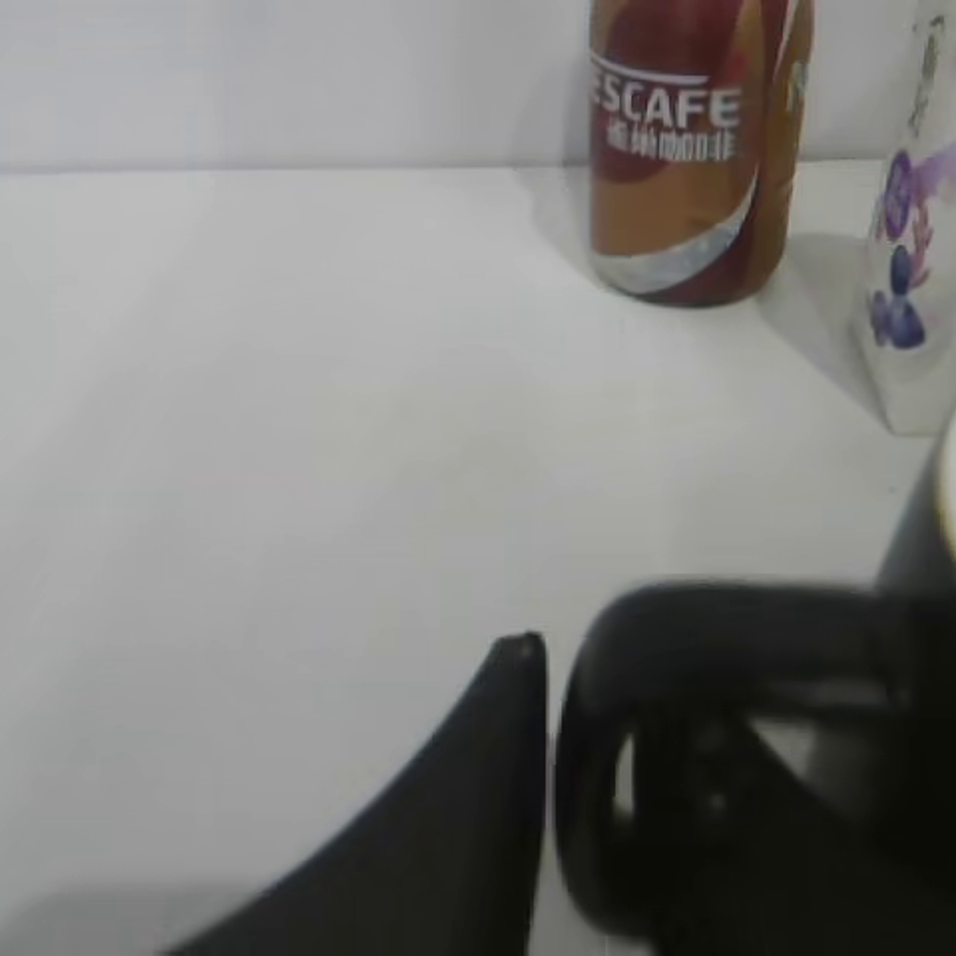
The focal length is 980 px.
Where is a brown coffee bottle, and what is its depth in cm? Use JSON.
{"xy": [698, 78], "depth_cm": 23.2}
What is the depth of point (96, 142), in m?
0.34
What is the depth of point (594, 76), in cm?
25.1
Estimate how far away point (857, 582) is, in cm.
18.9
